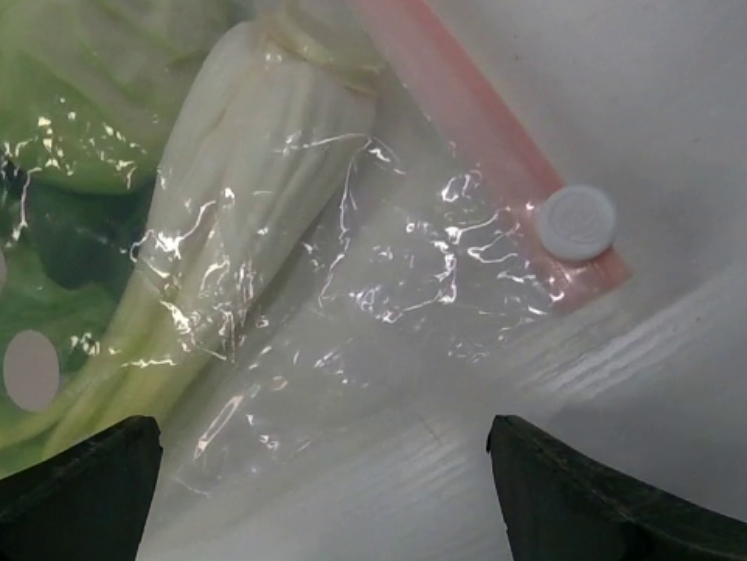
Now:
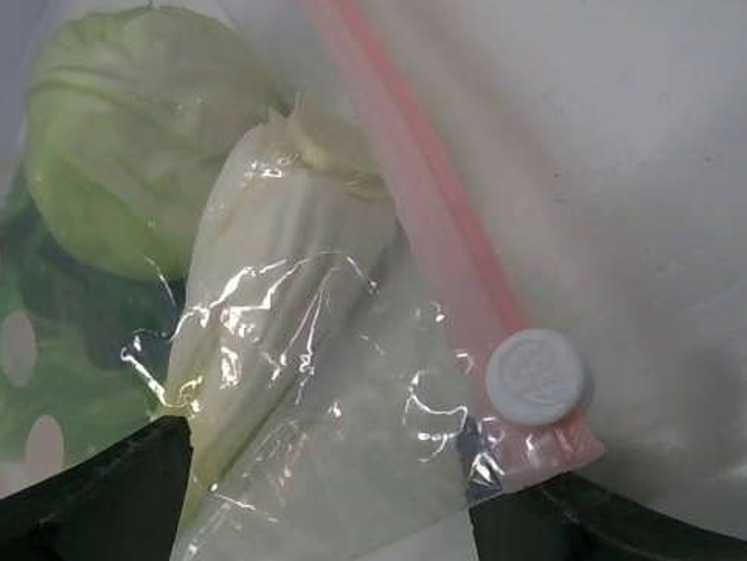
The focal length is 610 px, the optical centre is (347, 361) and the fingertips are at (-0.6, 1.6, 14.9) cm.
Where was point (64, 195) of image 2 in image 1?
[24, 97]
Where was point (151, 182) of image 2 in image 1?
[123, 83]
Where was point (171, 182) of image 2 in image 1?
[143, 84]
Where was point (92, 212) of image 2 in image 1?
[56, 117]
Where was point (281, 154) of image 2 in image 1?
[273, 51]
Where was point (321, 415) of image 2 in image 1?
[321, 287]
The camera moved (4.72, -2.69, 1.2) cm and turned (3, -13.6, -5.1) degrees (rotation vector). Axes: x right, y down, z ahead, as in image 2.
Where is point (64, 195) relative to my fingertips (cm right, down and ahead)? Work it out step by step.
Same point in image 1: (24, 97)
Lens distortion: small
With the camera's turn undone = (24, 97) rotated by (-3, 13.6, 5.1) degrees = (216, 136)
Parallax in x = 216 − 64 = 152 px
Pixels from centre = 216 − 347 = -131 px
Depth = (focal length × move right − pixels from centre × move ahead) ÷ parallax = (610 × 4.72 − (-131) × 1.2) ÷ 152 = (2879.2 − (-157.2)) ÷ 152 = 3036.4 ÷ 152 = 20.0 cm
Right of the camera = (x − centre x) × depth ÷ focal length = (64 − 347) × 20.0 ÷ 610 = -9.3 cm
Down from the camera = (y − centre y) × depth ÷ focal length = (195 − 361) × 20.0 ÷ 610 = -5.4 cm
Offset = (right, down, depth) − fingertips = (-9.3, -5.4, 20.0) − (-0.6, 1.6, 14.9) = (-8.7, -7.0, 5.1) cm
If I closed now, would that point be between the fingertips? no
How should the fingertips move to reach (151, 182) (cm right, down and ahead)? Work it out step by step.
Same point in image 1: (123, 83)
Lens distortion: small
With the camera's turn undone = (123, 83) rotated by (-3, 13.6, 5.1) degrees = (302, 122)
Parallax in x = 302 − 151 = 151 px
Pixels from centre = 302 − 347 = -45 px
Depth = (focal length × move right − pixels from centre × move ahead) ÷ parallax = (610 × 4.72 − (-45) × 1.2) ÷ 151 = (2879.2 − (-54)) ÷ 151 = 2933.2 ÷ 151 = 19.4 cm
Right of the camera = (x − centre x) × depth ÷ focal length = (151 − 347) × 19.4 ÷ 610 = -6.2 cm
Down from the camera = (y − centre y) × depth ÷ focal length = (182 − 361) × 19.4 ÷ 610 = -5.7 cm
Offset = (right, down, depth) − fingertips = (-6.2, -5.7, 19.4) − (-0.6, 1.6, 14.9) = (-5.6, -7.3, 4.5) cm
If I closed now, would that point be between the fingertips? no
